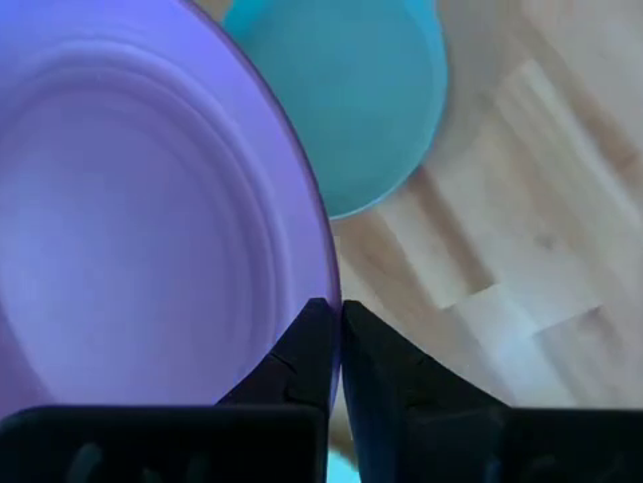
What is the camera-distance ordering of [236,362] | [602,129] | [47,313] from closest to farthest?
[236,362], [47,313], [602,129]

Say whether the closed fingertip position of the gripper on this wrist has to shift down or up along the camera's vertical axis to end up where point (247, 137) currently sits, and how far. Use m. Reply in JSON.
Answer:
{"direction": "up", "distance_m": 0.047}

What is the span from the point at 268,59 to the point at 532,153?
0.203m

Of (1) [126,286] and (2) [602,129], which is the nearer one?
(1) [126,286]

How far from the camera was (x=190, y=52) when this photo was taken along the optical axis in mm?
112

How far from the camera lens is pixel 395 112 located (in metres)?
0.303

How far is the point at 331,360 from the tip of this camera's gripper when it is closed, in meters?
0.036

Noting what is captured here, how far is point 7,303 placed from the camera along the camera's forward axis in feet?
0.546

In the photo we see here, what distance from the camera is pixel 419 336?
0.324 metres

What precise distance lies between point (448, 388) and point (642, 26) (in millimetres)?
280

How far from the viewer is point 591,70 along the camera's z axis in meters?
0.259

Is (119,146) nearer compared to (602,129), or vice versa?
(119,146)

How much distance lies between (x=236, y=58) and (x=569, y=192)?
243 millimetres

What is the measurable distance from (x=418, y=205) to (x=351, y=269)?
2.77 inches

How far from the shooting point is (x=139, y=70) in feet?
0.416

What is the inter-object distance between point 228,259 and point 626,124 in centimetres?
25.0

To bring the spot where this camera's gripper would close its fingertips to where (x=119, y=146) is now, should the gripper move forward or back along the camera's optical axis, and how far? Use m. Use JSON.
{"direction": "forward", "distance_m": 0.031}

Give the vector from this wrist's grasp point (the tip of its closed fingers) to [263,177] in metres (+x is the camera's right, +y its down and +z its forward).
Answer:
(-0.020, -0.037, 0.006)

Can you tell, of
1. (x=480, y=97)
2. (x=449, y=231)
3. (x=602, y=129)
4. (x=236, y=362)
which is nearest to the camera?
(x=236, y=362)

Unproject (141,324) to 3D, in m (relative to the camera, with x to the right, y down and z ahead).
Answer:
(-0.063, 0.029, 0.148)

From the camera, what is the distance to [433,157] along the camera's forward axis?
301 mm

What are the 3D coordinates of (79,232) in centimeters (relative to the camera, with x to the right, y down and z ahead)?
(-8.8, -0.3, 15.2)

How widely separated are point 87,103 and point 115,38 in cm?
2.8

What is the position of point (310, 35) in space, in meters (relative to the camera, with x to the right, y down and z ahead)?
(-0.009, -0.152, 0.321)

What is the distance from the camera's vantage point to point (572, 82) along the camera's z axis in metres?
0.264

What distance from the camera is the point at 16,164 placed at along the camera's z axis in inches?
6.15
